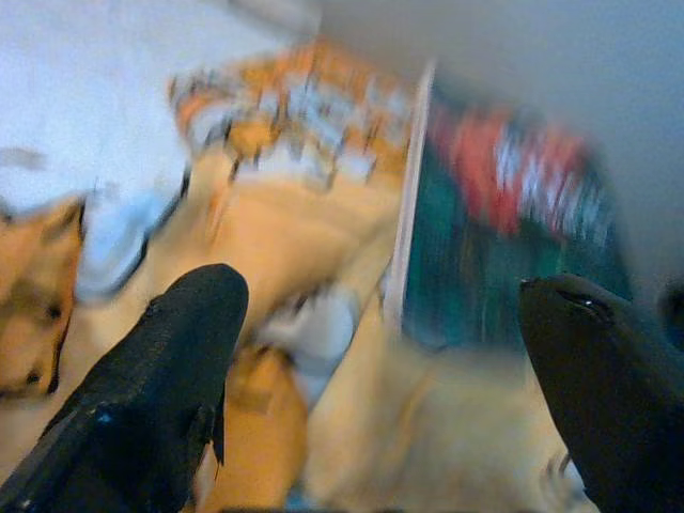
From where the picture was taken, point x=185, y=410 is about 69 millimetres away.
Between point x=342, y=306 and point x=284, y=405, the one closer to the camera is point x=284, y=405.
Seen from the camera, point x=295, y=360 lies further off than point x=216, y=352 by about 240 millimetres.
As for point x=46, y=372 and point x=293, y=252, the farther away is point x=293, y=252.
